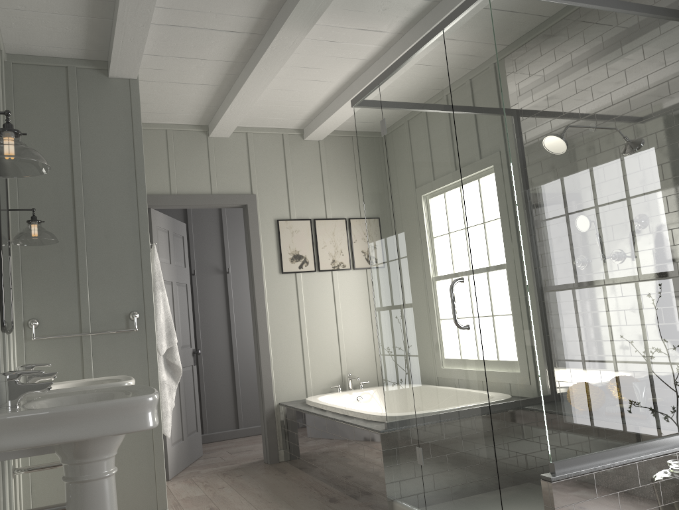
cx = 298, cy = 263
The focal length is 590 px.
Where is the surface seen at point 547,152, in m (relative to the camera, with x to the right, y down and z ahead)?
(0.99, -0.44, 2.33)

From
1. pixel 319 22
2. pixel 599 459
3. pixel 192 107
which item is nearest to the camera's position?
pixel 599 459

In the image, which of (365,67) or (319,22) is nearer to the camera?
(319,22)

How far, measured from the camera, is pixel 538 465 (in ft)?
7.23

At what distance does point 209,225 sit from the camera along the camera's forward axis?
611 cm

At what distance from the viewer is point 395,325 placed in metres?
3.11

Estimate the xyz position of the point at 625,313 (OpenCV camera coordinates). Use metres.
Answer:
(1.32, 0.20, 2.37)

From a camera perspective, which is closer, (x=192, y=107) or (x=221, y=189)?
(x=192, y=107)

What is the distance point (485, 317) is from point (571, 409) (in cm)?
47

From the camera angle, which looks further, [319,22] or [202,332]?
[202,332]

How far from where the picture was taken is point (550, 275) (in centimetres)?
225

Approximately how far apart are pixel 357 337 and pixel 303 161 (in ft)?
5.27

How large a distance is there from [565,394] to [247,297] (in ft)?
13.9

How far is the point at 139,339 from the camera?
3460 millimetres

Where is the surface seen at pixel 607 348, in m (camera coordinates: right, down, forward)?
(1.21, 0.33, 2.31)

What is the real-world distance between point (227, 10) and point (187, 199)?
183 centimetres

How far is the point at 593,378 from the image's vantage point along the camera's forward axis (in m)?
2.26

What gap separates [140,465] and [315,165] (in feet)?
9.57

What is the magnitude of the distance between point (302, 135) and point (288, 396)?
7.39 ft

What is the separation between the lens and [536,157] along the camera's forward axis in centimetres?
230

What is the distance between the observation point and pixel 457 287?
2.61m

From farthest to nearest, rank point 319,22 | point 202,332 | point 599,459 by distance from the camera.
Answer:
point 202,332 → point 319,22 → point 599,459

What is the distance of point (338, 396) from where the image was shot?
477cm
